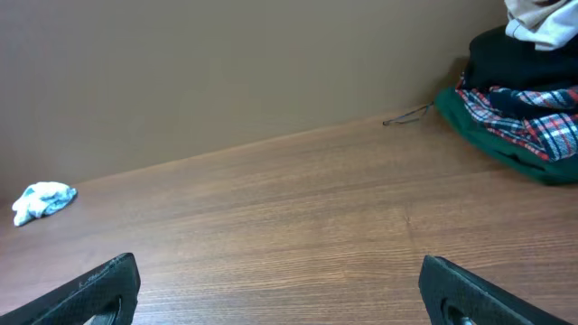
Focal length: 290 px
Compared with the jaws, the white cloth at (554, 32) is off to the right.
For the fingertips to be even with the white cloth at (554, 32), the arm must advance 25.7 centimeters.
